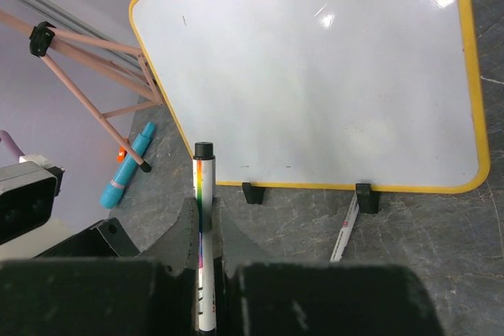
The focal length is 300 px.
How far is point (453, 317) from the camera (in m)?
0.237
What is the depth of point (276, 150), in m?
0.351
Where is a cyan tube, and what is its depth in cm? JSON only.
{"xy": [112, 194], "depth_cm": 72.7}
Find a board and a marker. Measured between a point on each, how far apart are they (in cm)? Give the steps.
Board: pixel (328, 91), depth ≈ 27.5 cm
Marker: pixel (204, 161), depth ≈ 13.9 cm
Gap in the image plane ≈ 12.9 cm
Depth gap = 27.5 - 13.9 = 13.6 cm
Total distance = √(gap in the image plane² + depth gap²) = √(12.9² + 13.6²) = 18.7 cm
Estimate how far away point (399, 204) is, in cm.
29.1
